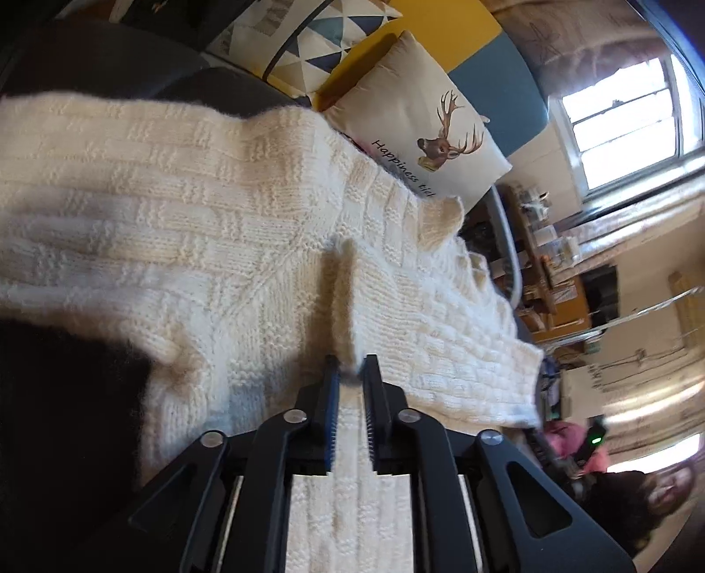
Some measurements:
point x=263, y=115 camera distance	118 mm.
camera distance difference point x=500, y=98 vs point x=269, y=152	415 mm.
shallower of point x=209, y=320 and point x=391, y=217	Point x=209, y=320.
range to point x=196, y=222	95 mm.
lens-to-point x=243, y=234 distance	110 mm.
Euclidean distance point x=391, y=217 to point x=209, y=320	152 mm.
